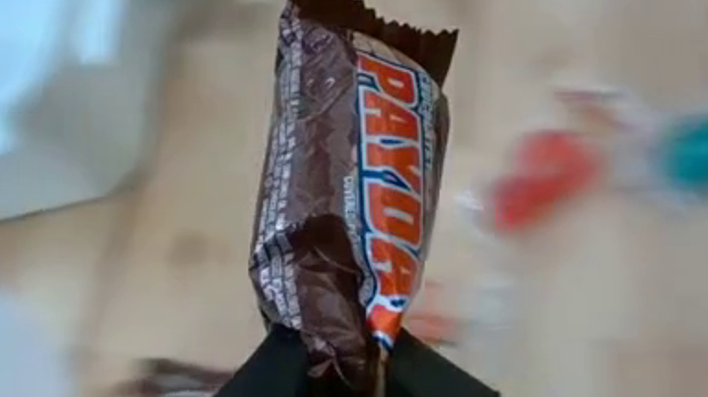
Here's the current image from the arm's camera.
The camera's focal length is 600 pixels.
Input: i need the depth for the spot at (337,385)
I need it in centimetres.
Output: 8.5
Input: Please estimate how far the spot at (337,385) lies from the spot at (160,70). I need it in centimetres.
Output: 29.7
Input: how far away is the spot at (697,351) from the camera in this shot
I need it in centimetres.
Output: 19.5
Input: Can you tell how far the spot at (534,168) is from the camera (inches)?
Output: 9.6
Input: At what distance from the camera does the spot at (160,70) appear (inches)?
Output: 13.4
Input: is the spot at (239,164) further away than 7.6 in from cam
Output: Yes
